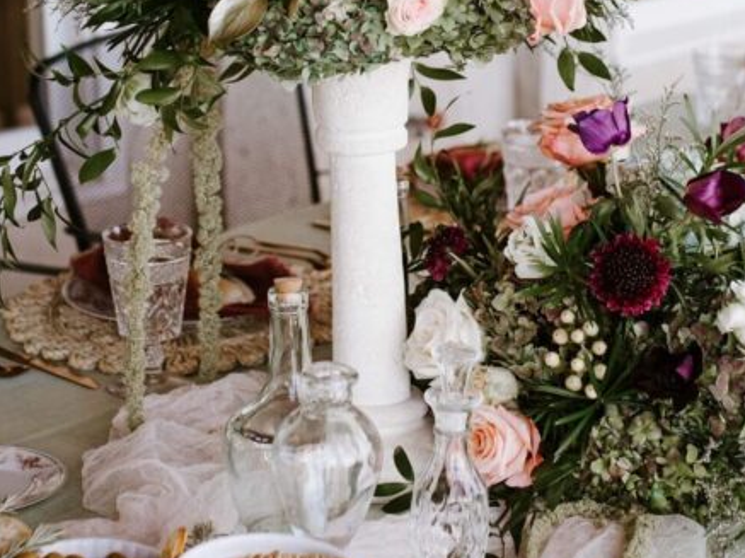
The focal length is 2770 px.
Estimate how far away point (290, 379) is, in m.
2.161
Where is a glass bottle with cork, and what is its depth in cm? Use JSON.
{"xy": [270, 412], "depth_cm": 216.1}
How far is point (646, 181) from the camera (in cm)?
232.9
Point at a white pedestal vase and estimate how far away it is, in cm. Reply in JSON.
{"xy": [370, 248], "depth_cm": 237.8}
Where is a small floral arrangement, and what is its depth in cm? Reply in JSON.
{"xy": [658, 335], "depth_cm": 226.4}
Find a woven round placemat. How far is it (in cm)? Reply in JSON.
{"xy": [108, 347], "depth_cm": 271.2}
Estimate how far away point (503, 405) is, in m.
2.261
